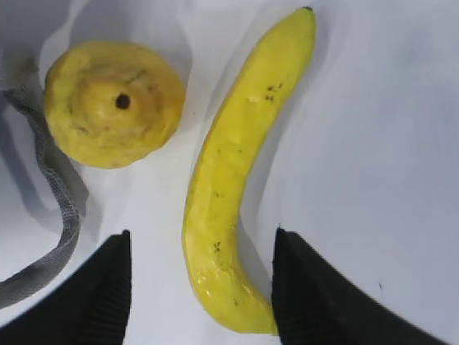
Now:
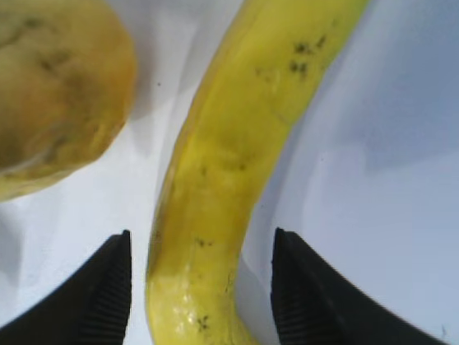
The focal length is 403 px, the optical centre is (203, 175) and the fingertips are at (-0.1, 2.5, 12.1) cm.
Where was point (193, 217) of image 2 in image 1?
[212, 179]
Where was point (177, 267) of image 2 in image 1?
[203, 210]
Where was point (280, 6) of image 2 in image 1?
[259, 68]
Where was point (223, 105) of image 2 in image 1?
[229, 116]
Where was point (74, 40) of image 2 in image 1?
[158, 81]
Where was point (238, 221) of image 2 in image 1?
[238, 184]
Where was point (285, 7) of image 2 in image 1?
[262, 69]
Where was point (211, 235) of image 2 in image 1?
[223, 190]
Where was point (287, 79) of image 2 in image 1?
[263, 103]
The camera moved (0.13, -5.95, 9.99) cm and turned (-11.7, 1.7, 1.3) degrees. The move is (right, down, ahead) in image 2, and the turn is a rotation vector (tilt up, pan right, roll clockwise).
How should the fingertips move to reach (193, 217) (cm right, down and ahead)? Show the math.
Match in image 1: (212, 179)
Lens distortion: small
Without the rotation = (212, 179) rotated by (11.7, -1.7, -1.3) degrees = (199, 96)
Parallax in y = 96 − 217 = -121 px
Pixels from centre = 96 − 175 = -79 px
Depth = (focal length × move down − pixels from centre × move ahead) / parallax = (403 × (-5.95) − (-79) × 9.99) / (-121) = (-2397.85 − (-789.21)) / (-121) = -1608.64 / (-121) = 13.3 cm
Right of the camera = (x − centre x) × depth / focal length = (193 − 203) × 13.3 / 403 = -0.3 cm
Down from the camera = (y − centre y) × depth / focal length = (217 − 175) × 13.3 / 403 = 1.4 cm
From the fingertips = (right, down, depth) − fingertips = (-0.3, 1.4, 13.3) − (-0.1, 2.5, 12.1) = (-0.2, -1.1, 1.2) cm
Between the fingers? no
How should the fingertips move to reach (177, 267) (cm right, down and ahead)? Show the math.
Match in image 1: (203, 210)
Lens distortion: small
Without the rotation = (203, 210) rotated by (11.7, -1.7, -1.3) degrees = (191, 128)
Parallax in y = 128 − 267 = -139 px
Pixels from centre = 128 − 175 = -47 px
Depth = (focal length × move down − pixels from centre × move ahead) / parallax = (403 × (-5.95) − (-47) × 9.99) / (-139) = (-2397.85 − (-469.53)) / (-139) = -1928.32 / (-139) = 13.9 cm
Right of the camera = (x − centre x) × depth / focal length = (177 − 203) × 13.9 / 403 = -0.9 cm
Down from the camera = (y − centre y) × depth / focal length = (267 − 175) × 13.9 / 403 = 3.2 cm
From the fingertips = (right, down, depth) − fingertips = (-0.9, 3.2, 13.9) − (-0.1, 2.5, 12.1) = (-0.8, 0.7, 1.8) cm
Between the fingers? maybe
